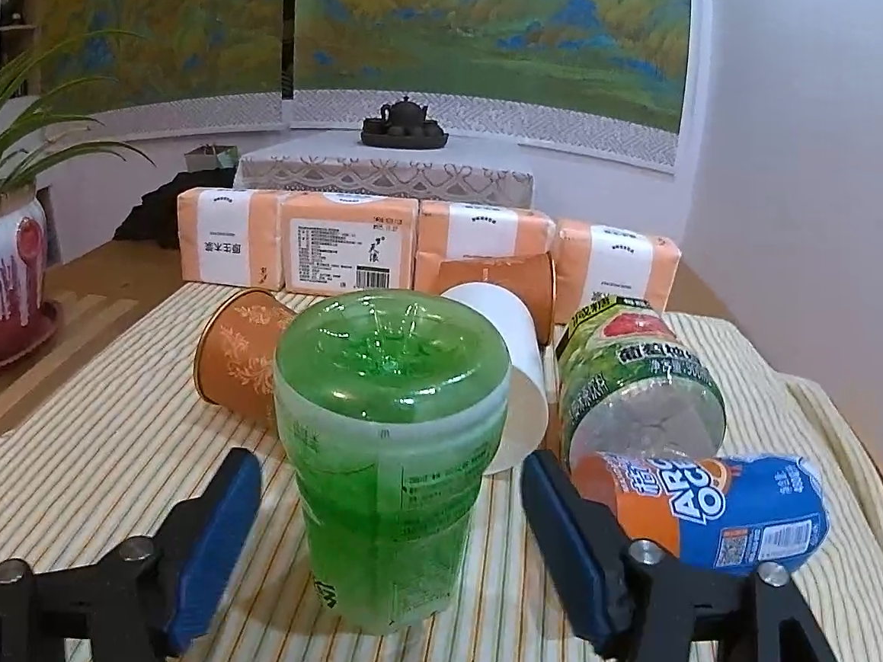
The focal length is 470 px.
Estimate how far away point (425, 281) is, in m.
0.391
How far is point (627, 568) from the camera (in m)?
0.069
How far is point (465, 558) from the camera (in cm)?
19.1
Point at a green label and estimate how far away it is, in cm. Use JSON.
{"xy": [617, 356], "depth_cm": 19.7}
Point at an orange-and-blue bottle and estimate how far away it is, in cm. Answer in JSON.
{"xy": [715, 513], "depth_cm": 13.5}
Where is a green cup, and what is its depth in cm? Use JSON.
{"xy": [391, 458], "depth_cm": 10.5}
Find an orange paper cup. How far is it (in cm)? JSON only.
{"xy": [242, 353], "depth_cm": 22.9}
